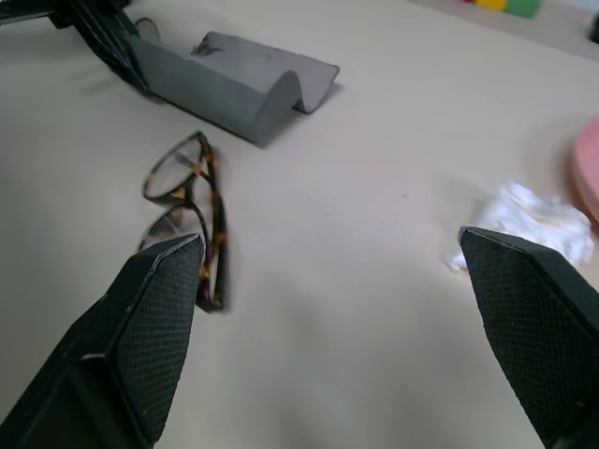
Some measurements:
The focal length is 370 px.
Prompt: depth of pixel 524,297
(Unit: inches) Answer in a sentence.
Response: Pixel 524,297 has a depth from the camera of 2.9 in.

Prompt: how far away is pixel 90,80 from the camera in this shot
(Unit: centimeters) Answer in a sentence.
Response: Relative to the camera, pixel 90,80 sits at a depth of 31.2 cm.

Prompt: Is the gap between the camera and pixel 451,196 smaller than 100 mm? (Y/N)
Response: N.

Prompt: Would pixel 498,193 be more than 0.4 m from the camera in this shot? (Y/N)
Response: N.

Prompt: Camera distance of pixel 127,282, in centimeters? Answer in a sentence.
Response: From the viewpoint of this photo, pixel 127,282 is 6.8 cm away.

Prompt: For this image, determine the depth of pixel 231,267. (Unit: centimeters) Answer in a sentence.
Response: Pixel 231,267 appears at a camera distance of 19.2 cm.

